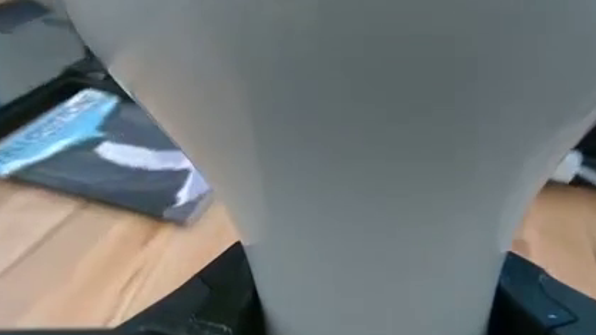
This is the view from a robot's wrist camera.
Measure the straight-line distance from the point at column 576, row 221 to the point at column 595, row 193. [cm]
4.8
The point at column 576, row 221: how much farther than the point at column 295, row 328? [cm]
28.4
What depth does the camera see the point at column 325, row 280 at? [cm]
6.5
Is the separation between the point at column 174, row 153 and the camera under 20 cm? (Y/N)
N
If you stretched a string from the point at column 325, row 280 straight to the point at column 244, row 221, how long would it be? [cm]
1.5
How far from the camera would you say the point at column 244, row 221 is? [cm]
6.9
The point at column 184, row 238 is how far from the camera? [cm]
34.5
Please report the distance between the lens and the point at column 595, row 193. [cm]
38.2
